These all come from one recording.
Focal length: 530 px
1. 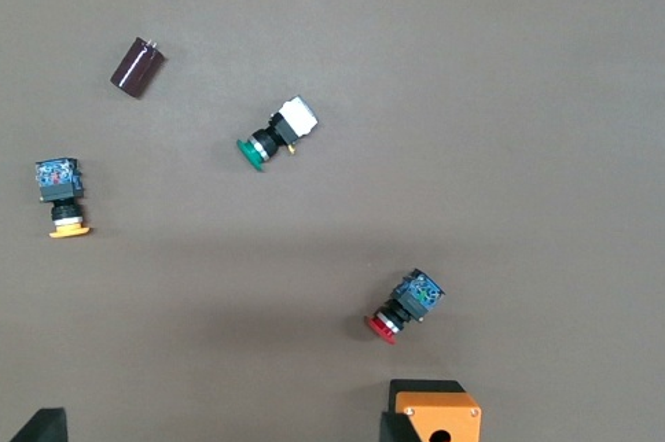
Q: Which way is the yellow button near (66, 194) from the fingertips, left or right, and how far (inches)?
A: left 7.1
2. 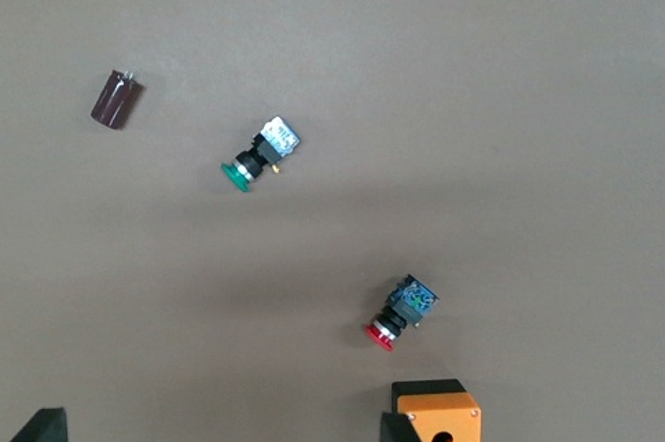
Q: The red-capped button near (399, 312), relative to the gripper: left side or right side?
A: right
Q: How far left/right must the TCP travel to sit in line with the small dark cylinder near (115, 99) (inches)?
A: left 5.1
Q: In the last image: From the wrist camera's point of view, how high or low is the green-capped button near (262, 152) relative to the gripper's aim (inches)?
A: up 3.7
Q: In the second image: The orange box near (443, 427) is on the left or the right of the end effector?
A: right
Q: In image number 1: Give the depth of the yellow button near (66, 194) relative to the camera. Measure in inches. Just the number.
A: 20.7
